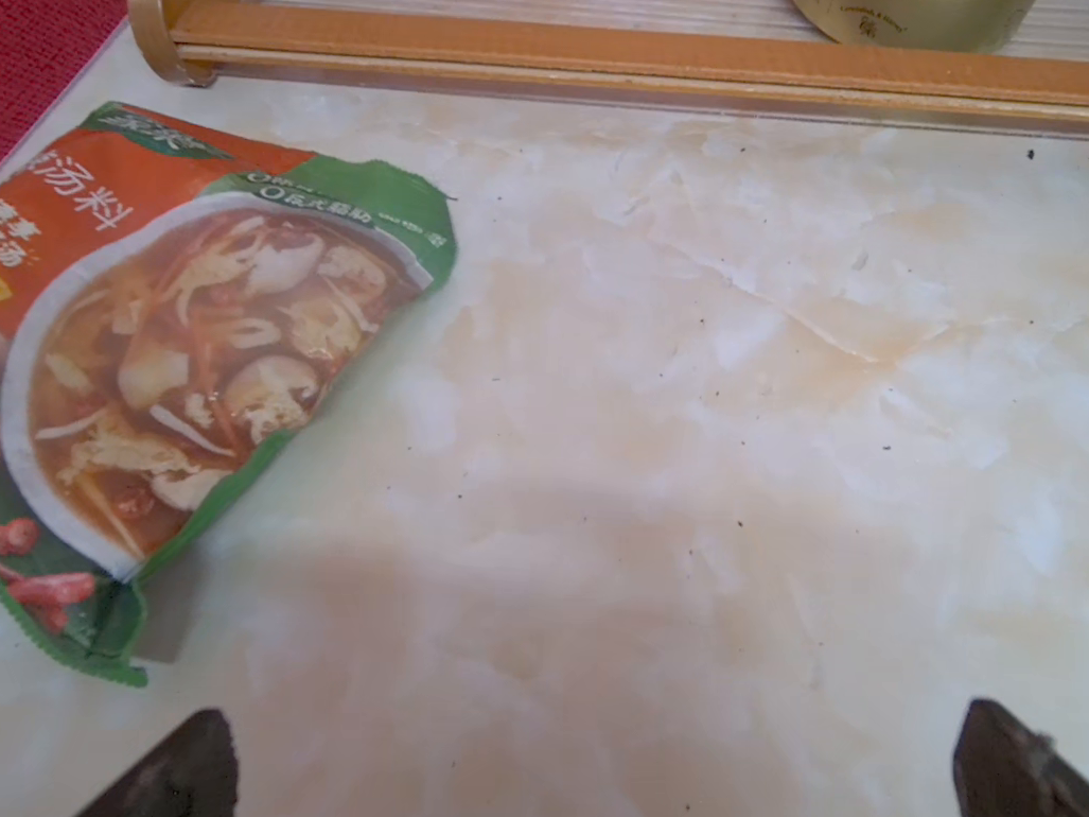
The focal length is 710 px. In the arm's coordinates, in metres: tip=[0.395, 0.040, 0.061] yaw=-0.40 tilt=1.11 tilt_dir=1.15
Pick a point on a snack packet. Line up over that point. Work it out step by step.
Snack packet: at (98, 345)
Going straight down, the gripper lands at: (576, 791)
Error right in the image ≈ -0.111 m
Error up in the image ≈ 0.080 m
Image right, in the arm's axes = (cos(yaw), sin(yaw)) = (cos(-0.40), sin(-0.40)) = (0.921, -0.389)
Image up, in the arm's axes = (-sin(yaw), cos(yaw)) = (0.389, 0.921)
Move = error right × image right + error up × image up = -0.111 × (0.921, -0.389) + 0.080 × (0.389, 0.921) = (-0.071, 0.117) m
New position = tip + move = (0.395, 0.040) + (-0.071, 0.117) = (0.324, 0.157) m
Length of the move = √((-0.071)² + 0.117²) = 0.137 m
Already lined up (within 0.02 m)? 0.137 ≥ 0.02, so no
